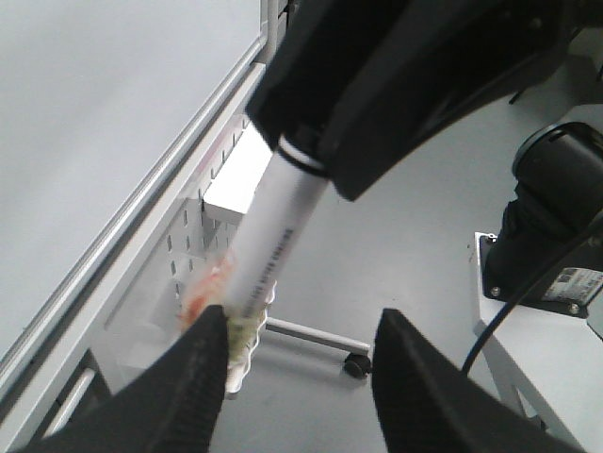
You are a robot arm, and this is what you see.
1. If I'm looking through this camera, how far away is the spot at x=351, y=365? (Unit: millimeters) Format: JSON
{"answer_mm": 1066}
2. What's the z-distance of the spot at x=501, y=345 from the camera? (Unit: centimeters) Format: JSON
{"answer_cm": 39.5}
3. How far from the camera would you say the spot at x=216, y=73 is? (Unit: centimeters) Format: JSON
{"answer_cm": 48.7}
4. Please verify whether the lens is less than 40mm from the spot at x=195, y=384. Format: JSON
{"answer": false}
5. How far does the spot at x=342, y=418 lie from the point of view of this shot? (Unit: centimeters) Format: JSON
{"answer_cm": 101.7}
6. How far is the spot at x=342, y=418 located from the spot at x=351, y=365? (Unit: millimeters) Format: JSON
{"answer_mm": 112}
